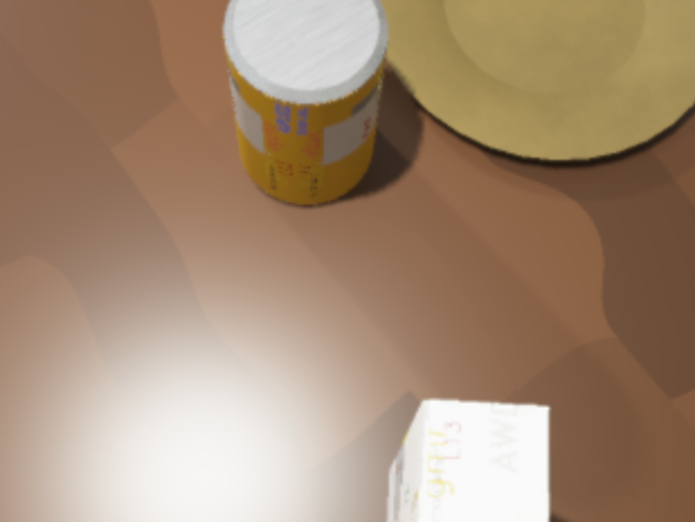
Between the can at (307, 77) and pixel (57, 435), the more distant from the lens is pixel (57, 435).
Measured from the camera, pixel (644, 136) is 58.3 centimeters away.
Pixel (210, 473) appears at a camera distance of 54.0 centimeters.
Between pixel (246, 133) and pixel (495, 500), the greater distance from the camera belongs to pixel (246, 133).
